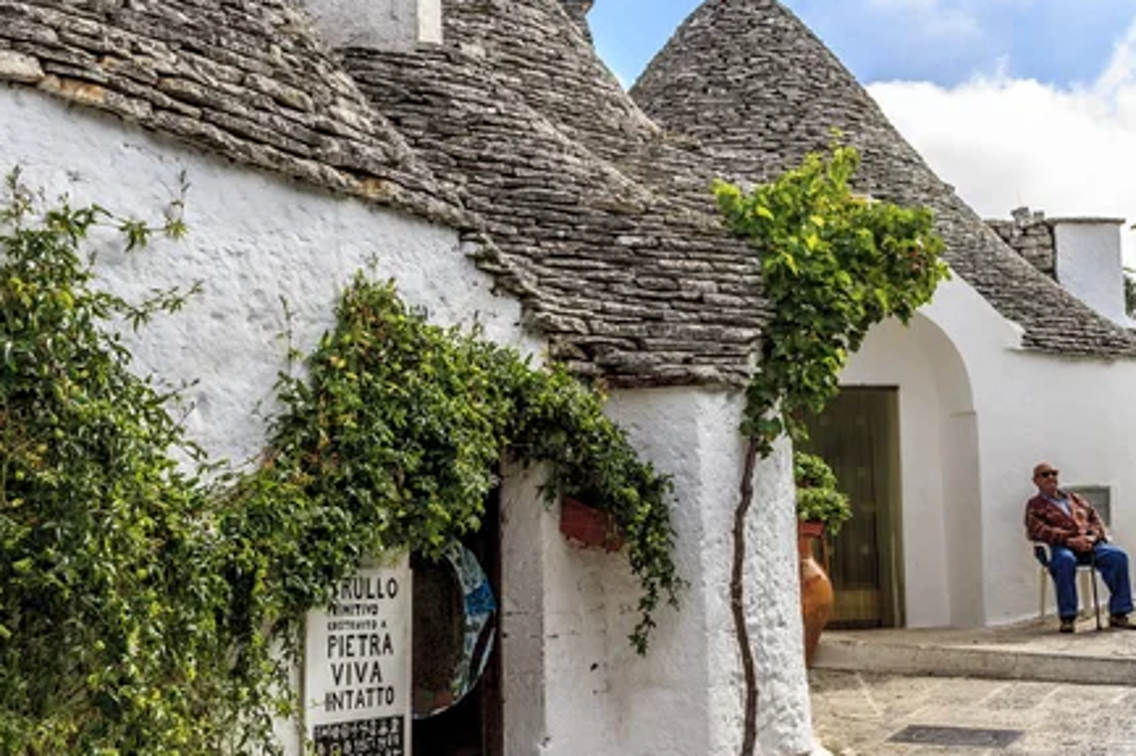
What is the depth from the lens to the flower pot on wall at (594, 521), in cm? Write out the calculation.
Opposite edges: (559, 517), (620, 539)
True size across the view ≈ 27.9 cm
Apparent size = √((620 − 559)² + (539 − 517)²) = 65 px
Focal length ≈ 1420 px
Distance = focal length × true size ÷ apparent size = 1420 × 27.9 ÷ 65 = 609.5 cm
